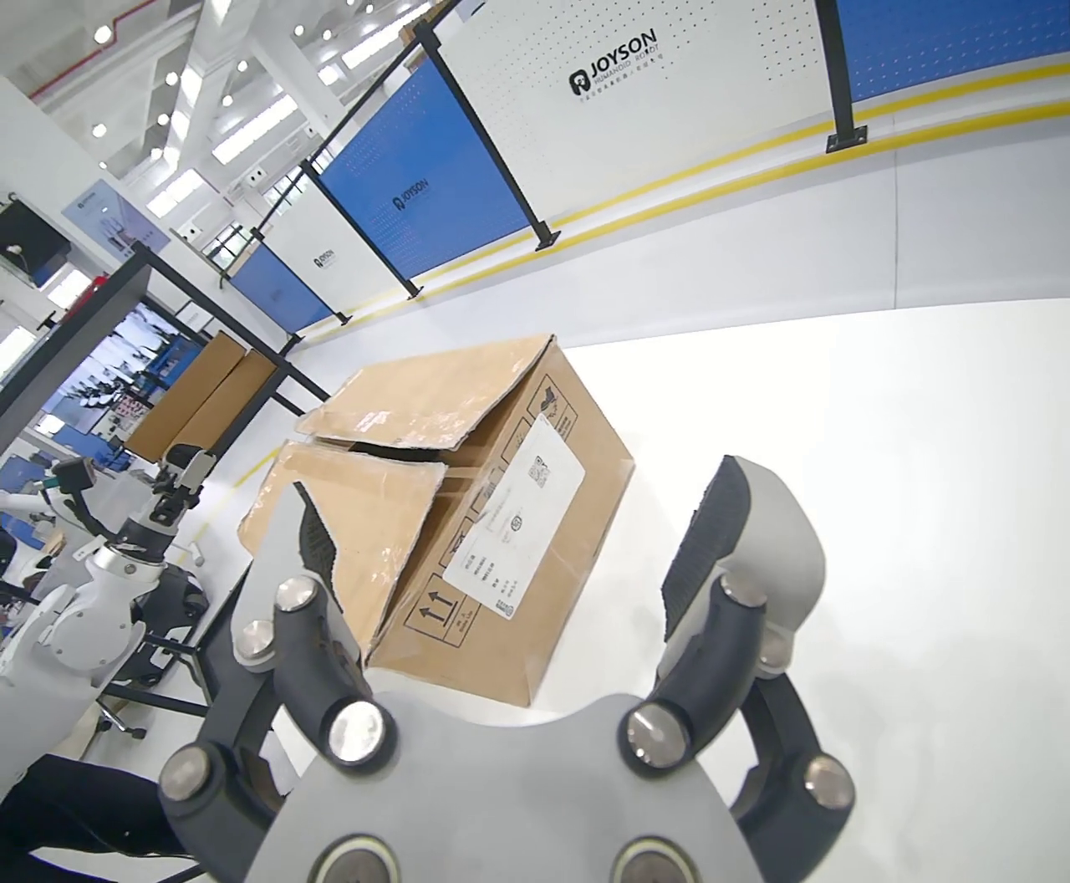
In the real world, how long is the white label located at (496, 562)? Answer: 12.3cm
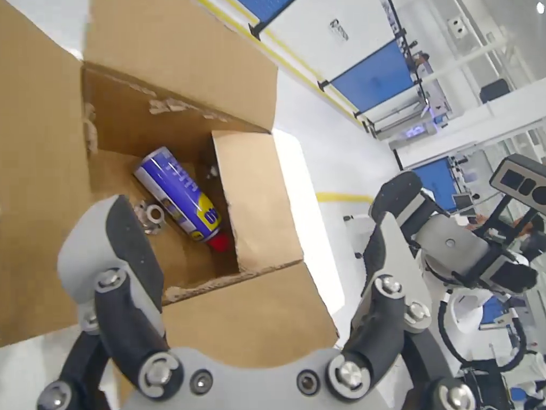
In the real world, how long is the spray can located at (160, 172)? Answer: 19.8cm
